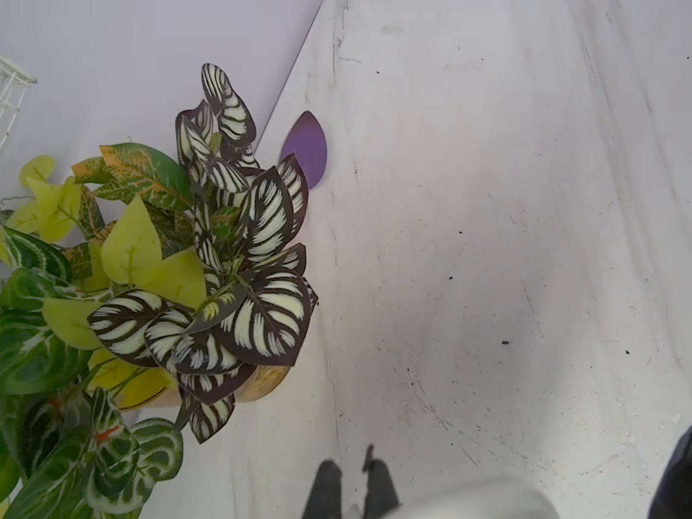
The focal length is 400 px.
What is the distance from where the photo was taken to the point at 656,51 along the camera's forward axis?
407mm

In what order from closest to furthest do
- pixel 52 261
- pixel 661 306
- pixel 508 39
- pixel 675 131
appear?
pixel 52 261 < pixel 661 306 < pixel 675 131 < pixel 508 39

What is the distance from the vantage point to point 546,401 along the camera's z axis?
1.159 feet

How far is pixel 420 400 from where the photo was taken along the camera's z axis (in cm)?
39.5

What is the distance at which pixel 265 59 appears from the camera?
1.866ft

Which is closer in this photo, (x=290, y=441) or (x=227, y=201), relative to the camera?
(x=227, y=201)

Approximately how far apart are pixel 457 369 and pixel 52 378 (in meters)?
0.318

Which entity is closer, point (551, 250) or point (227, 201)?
point (227, 201)

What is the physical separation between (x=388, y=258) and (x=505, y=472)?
224mm

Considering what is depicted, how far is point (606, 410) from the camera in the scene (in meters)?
0.334

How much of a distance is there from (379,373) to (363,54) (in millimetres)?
404

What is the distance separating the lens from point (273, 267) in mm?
242

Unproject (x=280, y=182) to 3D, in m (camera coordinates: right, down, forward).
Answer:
(-0.041, -0.045, 0.254)

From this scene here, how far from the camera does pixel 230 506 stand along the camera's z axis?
43.9cm

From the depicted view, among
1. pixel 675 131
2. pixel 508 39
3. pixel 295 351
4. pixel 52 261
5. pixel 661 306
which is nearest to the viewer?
pixel 295 351

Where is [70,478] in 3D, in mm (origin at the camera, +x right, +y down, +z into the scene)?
(-152, 114, 229)

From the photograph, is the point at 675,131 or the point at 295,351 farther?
the point at 675,131

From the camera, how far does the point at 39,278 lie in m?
0.218

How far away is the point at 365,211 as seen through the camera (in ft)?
1.587

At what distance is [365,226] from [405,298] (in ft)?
0.321

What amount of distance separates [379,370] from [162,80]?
379mm

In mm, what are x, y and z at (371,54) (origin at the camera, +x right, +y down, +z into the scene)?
(36, -265, 554)

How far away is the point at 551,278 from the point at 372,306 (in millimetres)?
182
